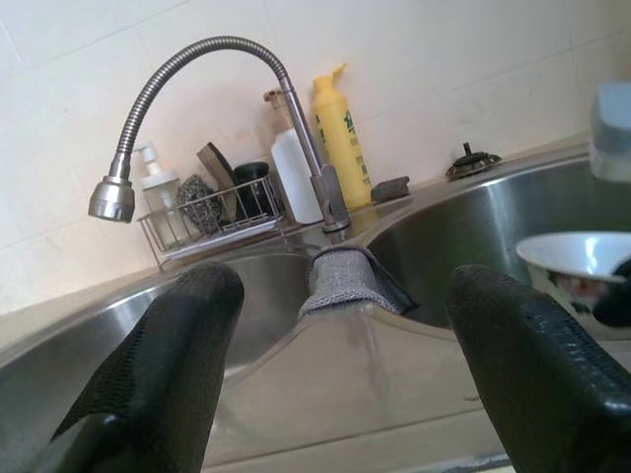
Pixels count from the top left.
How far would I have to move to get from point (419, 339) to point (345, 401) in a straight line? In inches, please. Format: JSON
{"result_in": 2.3}
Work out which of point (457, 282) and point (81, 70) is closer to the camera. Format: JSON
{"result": "point (457, 282)"}
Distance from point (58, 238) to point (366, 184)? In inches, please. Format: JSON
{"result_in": 21.1}
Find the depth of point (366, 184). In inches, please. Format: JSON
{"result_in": 22.9}
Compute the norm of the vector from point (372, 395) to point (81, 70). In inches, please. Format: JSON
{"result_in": 26.3}
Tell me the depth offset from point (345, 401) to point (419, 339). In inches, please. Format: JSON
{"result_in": 1.3}
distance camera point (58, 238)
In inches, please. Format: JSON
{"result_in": 27.0}
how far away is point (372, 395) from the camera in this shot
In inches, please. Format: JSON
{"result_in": 7.0}
